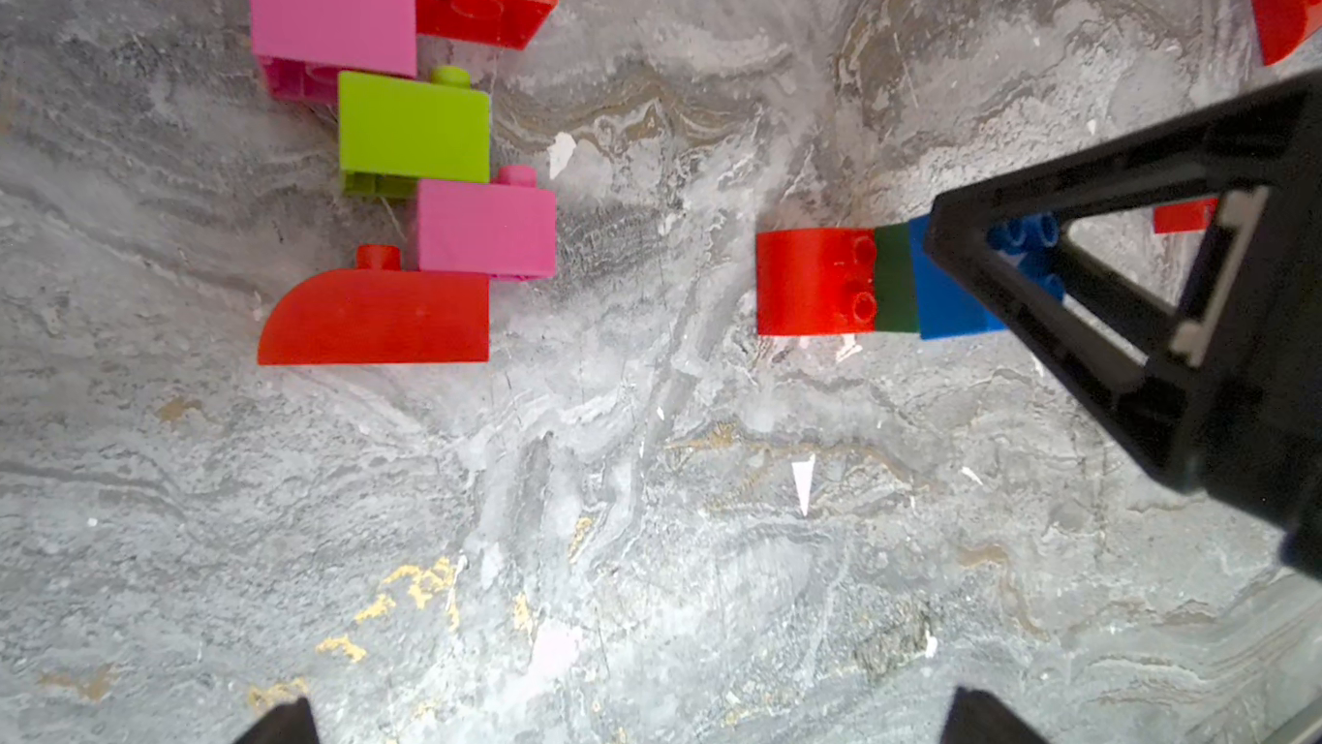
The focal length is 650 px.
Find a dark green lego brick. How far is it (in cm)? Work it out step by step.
Position in the image: (896, 320)
Opposite edges: (896, 225), (896, 331)
Apparent span = 331 − 225 = 106 px
True span ≈ 3.1 cm
Depth = focal length × true span / apparent span = 650 × 3.1 / 106 = 19.0 cm
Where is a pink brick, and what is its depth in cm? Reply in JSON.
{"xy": [334, 16], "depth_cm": 13.8}
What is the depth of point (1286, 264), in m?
0.098
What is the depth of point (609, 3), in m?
0.194
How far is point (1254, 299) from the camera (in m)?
0.100
